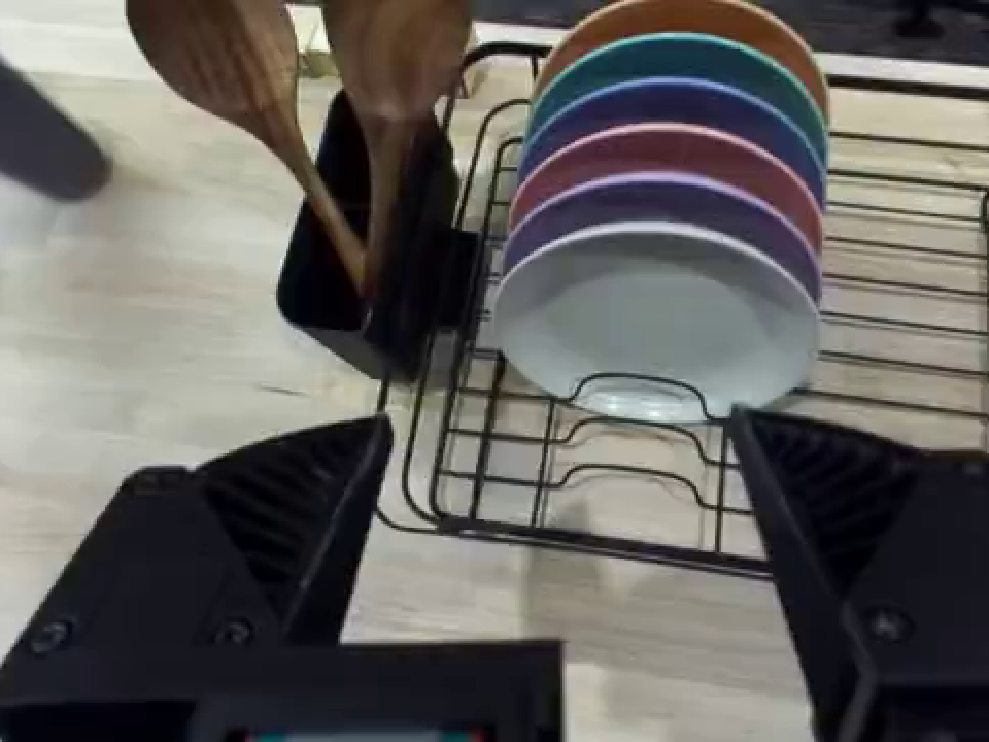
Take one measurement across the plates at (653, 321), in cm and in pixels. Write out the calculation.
Real size ≈ 17.1 cm
Opposite edges: (495, 321), (819, 321)
Apparent size = 819 - 495 = 324 px
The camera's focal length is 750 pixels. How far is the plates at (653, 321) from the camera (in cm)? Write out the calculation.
Depth = focal length · real size / apparent size = 750 · 17.1 / 324 = 39.6 cm
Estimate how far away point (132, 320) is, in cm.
53.0
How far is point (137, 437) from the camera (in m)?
0.501
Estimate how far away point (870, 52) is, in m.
1.622
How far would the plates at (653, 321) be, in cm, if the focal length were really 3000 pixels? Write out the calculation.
Depth = focal length · real size / apparent size = 3000 · 17.1 / 324 = 158.3 cm
